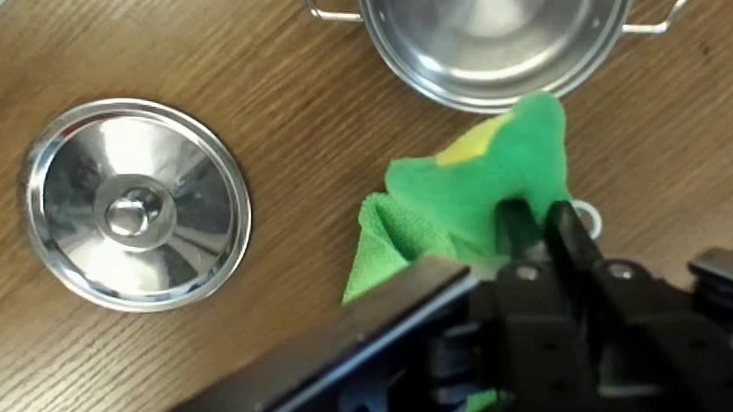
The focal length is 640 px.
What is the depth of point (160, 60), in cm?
26.9
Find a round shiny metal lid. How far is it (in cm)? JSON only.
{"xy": [137, 209], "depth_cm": 28.3}
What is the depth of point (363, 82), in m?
0.274
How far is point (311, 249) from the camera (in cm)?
29.5
